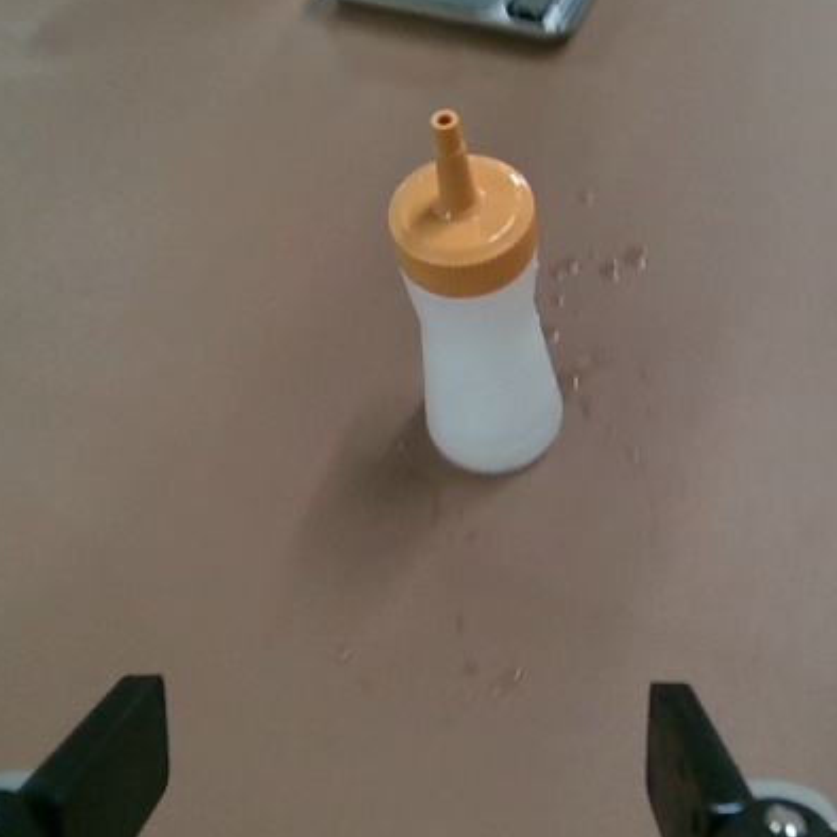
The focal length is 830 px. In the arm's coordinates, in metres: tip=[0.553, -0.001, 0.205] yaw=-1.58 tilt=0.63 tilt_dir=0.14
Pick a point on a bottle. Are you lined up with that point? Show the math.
Bottle: at (459, 215)
Spot straight below the gripper: (497, 778)
Offset right in the image ≈ 0.005 m (measured parallel to the ground, though from here the point appears left of the landing spot)
Offset up in the image ≈ 0.168 m
Image right, in the arm's axes = (cos(yaw), sin(yaw)) = (cos(-1.58), sin(-1.58)) = (-0.009, -1.000)
Image up, in the arm's axes = (-sin(yaw), cos(yaw)) = (1.000, -0.009)
Move = offset right · image right + offset up · image up = 0.005 · (-0.009, -1.000) + 0.168 · (1.000, -0.009) = (0.168, -0.007) m
New position = tip + move = (0.553, -0.001) + (0.168, -0.007) = (0.721, -0.008) m
Length of the move = √(0.168² + (-0.007)²) = 0.168 m
Lined up (within 0.02 m)? 0.168 ≥ 0.02, so no
